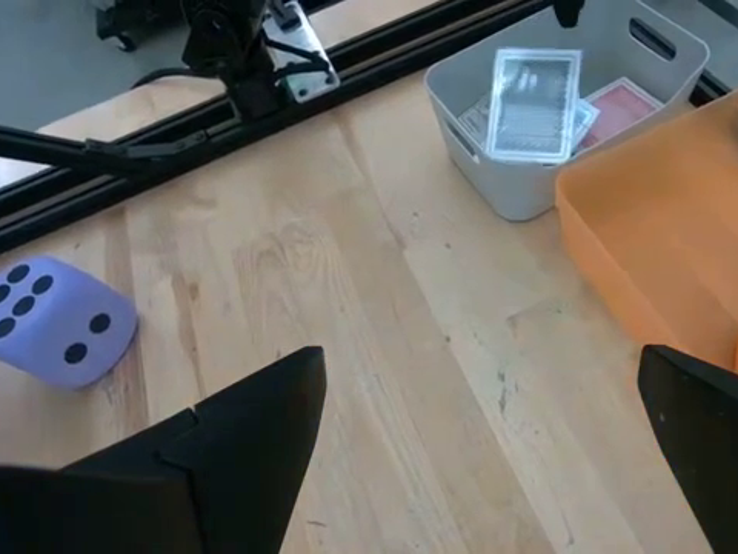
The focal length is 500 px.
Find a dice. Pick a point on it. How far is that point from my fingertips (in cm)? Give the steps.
Where the fingertips would meet: at (482, 364), depth ~ 10.9 cm
Dice: at (51, 320), depth ~ 35.7 cm
Ahead = object depth - fingertip depth = 35.7 - 10.9 = 24.8 cm
Right of the fingertips ~ -28.7 cm
Down from the fingertips ~ 1.1 cm
Straight-line distance = sqrt(ahead**2 + right**2 + down**2) = sqrt(24.8**2 + (-28.7)**2 + 1.1**2) = 37.9 cm
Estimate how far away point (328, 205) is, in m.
0.465
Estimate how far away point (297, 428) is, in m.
0.089
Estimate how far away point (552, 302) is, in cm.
37.9
